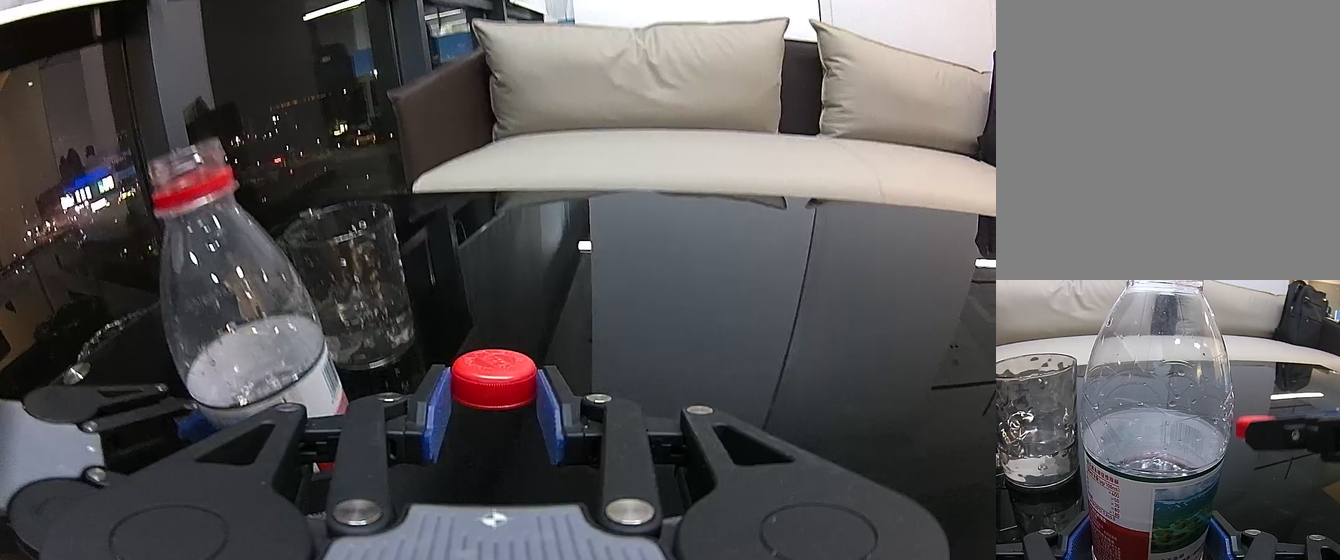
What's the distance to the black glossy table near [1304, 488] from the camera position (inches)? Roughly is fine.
10

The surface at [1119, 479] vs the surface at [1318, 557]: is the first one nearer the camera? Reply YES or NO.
NO

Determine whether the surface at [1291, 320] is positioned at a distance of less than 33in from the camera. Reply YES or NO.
NO

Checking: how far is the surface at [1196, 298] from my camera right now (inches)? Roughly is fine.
4

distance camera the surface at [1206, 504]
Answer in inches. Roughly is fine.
4

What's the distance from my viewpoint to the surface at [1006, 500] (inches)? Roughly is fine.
9

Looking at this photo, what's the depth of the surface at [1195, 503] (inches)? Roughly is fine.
4

